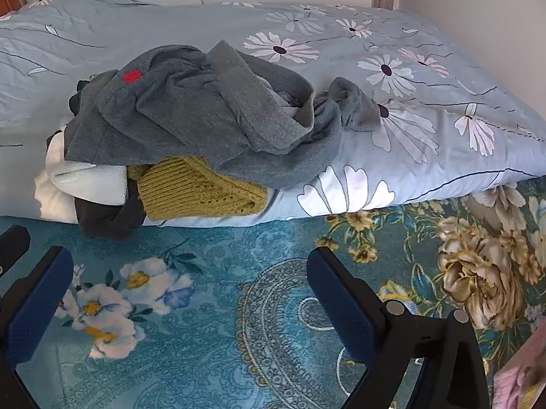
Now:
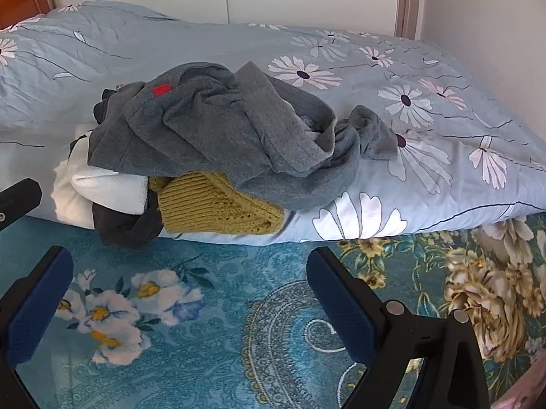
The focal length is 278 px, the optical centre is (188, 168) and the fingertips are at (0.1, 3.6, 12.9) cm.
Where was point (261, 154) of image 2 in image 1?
[238, 134]
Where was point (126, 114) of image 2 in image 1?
[99, 105]
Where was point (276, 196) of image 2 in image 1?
[258, 175]
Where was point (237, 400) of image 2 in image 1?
[236, 384]
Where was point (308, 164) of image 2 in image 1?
[288, 140]
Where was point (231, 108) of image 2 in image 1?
[204, 90]
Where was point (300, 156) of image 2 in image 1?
[279, 133]
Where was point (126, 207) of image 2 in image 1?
[107, 199]
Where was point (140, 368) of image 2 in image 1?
[137, 360]
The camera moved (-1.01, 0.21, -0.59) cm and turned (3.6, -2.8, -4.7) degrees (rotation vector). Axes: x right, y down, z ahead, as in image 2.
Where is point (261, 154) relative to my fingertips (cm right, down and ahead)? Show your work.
Same point in image 1: (238, 134)
Lens distortion: small
Corrected for the turn = (238, 134) rotated by (-3.6, 2.8, 4.7) degrees = (254, 156)
Disparity in x = 254 - 261 = -7 px, too small to triangulate
Depth by eye: about 29.4 cm
Right of the camera: about 8.0 cm
Down from the camera: about -1.6 cm
Offset = (right, down, depth) - fingertips = (8.0, -1.6, 29.4) - (0.1, 3.6, 12.9) = (7.9, -5.2, 16.5) cm
If I closed now, would that point be between the fingertips? no
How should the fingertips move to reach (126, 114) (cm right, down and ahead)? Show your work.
Same point in image 1: (99, 105)
Lens distortion: small
Corrected for the turn = (99, 105) rotated by (-3.6, 2.8, 4.7) degrees = (119, 118)
Disparity in x = 119 - 126 = -7 px, too small to triangulate
Depth by eye: about 33.1 cm
Right of the camera: about -7.5 cm
Down from the camera: about -6.6 cm
Offset = (right, down, depth) - fingertips = (-7.5, -6.6, 33.1) - (0.1, 3.6, 12.9) = (-7.6, -10.2, 20.2) cm
If I closed now, would that point be between the fingertips? no
